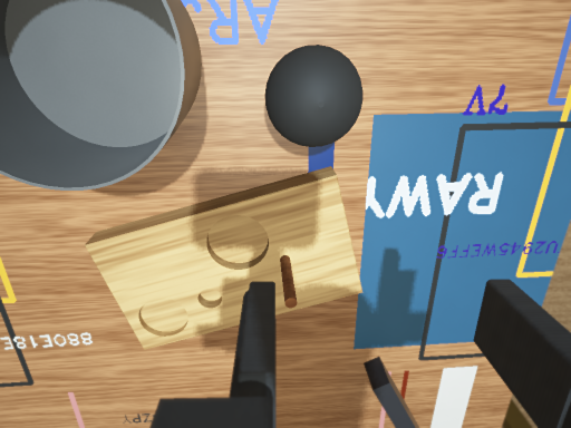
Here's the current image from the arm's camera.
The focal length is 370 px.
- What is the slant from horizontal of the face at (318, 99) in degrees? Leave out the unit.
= 7
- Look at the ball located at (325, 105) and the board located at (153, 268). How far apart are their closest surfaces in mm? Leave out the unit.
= 19
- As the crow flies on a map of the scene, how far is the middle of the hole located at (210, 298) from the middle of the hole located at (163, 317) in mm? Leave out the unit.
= 30
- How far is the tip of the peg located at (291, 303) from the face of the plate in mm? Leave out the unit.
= 38
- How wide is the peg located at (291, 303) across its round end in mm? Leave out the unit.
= 6
